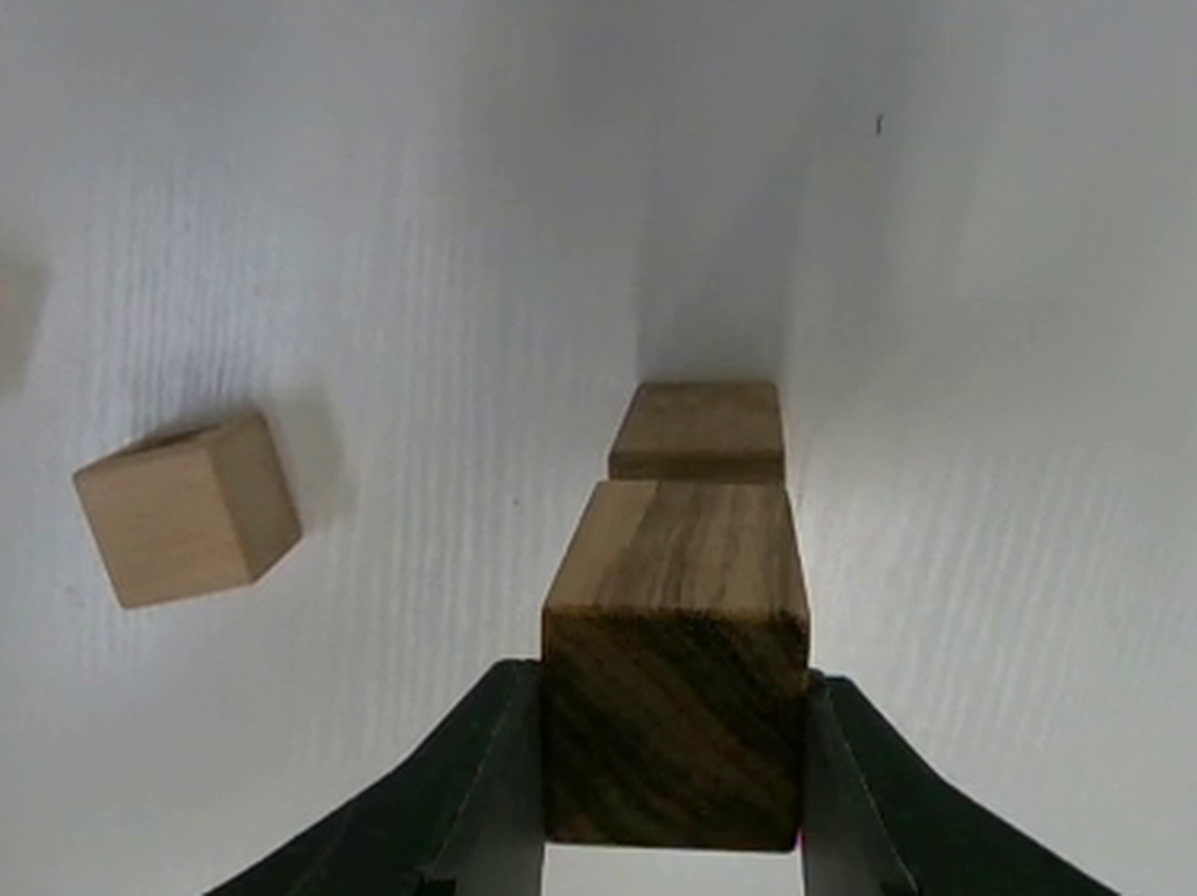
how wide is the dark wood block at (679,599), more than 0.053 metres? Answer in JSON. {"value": false}
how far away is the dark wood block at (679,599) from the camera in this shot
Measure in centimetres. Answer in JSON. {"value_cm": 13.8}
